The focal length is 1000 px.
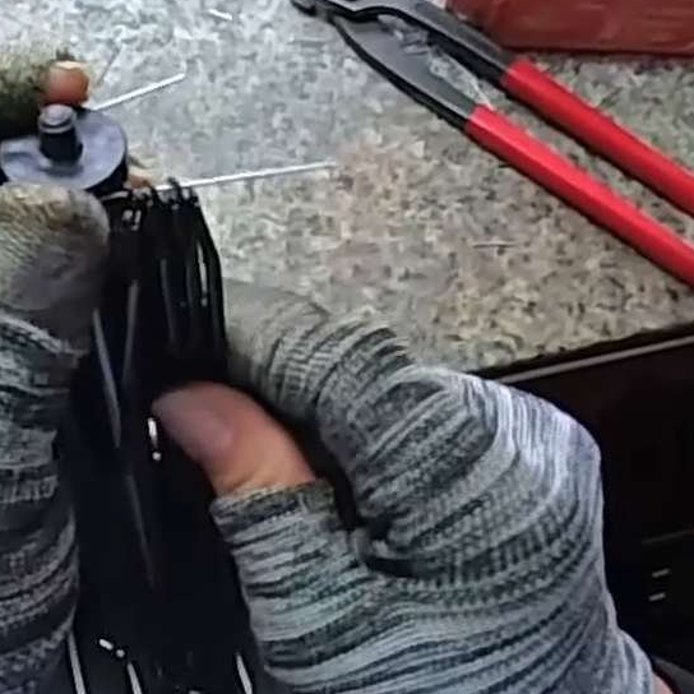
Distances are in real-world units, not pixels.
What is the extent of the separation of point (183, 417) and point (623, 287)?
22.7 cm

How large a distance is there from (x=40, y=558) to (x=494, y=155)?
26.8cm

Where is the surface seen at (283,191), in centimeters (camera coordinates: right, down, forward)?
(-2.3, -5.7, 36.8)

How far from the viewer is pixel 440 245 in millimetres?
367

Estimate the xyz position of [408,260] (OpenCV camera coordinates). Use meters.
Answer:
(0.022, -0.031, 0.364)

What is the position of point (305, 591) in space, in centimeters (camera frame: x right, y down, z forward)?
(-0.8, 4.4, 18.4)

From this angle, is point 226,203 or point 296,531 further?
point 226,203

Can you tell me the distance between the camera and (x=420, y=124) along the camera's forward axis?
385mm

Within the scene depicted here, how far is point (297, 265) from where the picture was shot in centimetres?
35.9

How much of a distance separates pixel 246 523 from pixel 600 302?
8.54 inches

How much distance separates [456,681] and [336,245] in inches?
8.33

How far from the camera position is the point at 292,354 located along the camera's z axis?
6.94 inches

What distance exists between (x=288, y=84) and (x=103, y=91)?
0.07 metres

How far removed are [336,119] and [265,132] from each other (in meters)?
0.03

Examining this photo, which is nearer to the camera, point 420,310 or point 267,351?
point 267,351

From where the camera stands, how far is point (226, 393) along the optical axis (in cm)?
18.6

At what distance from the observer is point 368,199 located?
1.216 ft

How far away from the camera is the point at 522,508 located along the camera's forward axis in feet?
0.55

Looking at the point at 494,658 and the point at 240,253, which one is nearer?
the point at 494,658

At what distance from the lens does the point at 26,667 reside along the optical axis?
0.16 meters

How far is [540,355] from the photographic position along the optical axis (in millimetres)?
357
